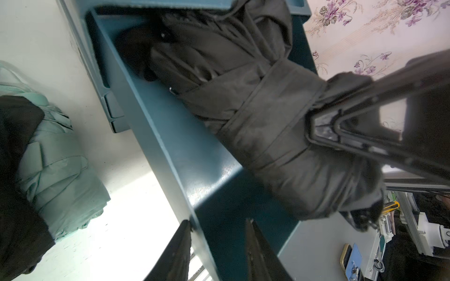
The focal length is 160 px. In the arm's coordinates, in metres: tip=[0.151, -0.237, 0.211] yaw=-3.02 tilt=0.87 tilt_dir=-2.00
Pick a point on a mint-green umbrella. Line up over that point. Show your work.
Mint-green umbrella: at (60, 157)
Going straight down, the gripper lands at: (157, 197)
Error right in the image ≈ -0.115 m
Error up in the image ≈ 0.048 m
Image right, in the arm's axes = (cos(yaw), sin(yaw)) = (cos(-3.02), sin(-3.02)) = (-0.993, -0.121)
Image up, in the arm's axes = (-sin(yaw), cos(yaw)) = (0.121, -0.993)
Move = error right × image right + error up × image up = -0.115 × (-0.993, -0.121) + 0.048 × (0.121, -0.993) = (0.120, -0.034) m
New position = tip + move = (0.151, -0.237) + (0.120, -0.034) = (0.271, -0.271) m
Length of the move = √(0.120² + (-0.034)²) = 0.125 m
Lined up to begin with (within 0.02 m)? 0.125 ≥ 0.02, so no
